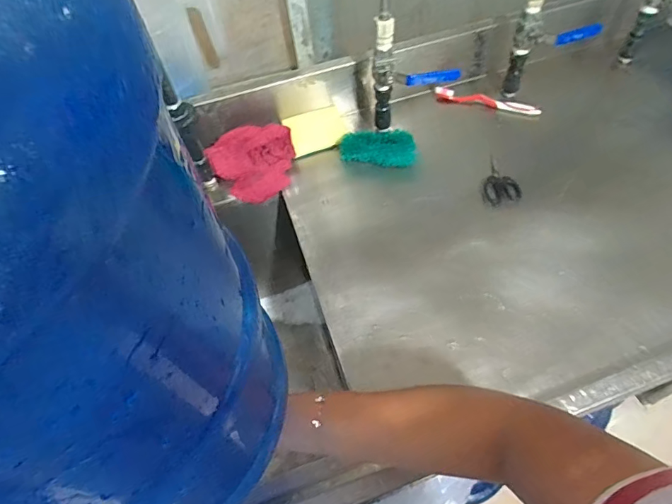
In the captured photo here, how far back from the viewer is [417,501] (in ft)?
2.594

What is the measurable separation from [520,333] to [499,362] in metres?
0.051

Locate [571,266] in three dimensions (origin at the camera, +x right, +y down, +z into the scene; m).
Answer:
(0.344, 0.021, 0.651)

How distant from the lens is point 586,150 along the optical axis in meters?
0.908

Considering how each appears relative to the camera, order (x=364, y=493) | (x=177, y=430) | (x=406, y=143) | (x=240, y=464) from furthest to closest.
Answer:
(x=406, y=143) → (x=364, y=493) → (x=240, y=464) → (x=177, y=430)

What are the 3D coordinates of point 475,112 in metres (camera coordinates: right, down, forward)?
(0.247, -0.246, 0.799)

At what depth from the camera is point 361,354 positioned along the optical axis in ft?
1.977

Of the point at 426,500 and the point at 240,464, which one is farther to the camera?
the point at 426,500

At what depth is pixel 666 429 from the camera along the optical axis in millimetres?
1427

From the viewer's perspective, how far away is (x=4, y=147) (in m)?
0.228

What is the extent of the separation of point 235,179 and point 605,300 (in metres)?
0.585

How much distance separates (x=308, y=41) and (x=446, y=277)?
471 mm

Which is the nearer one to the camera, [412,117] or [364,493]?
[364,493]

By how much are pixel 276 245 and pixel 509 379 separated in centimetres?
46.2

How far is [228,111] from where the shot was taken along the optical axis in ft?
2.517

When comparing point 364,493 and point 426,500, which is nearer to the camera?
point 364,493

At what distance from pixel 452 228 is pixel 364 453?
405 millimetres

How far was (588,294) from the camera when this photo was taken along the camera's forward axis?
2.022 ft

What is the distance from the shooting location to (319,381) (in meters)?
0.938

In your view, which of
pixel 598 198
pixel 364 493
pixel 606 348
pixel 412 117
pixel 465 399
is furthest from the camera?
pixel 598 198

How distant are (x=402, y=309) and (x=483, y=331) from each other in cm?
11.2

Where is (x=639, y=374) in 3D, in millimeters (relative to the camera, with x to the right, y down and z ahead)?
(376, 152, 546)

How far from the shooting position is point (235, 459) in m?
0.346
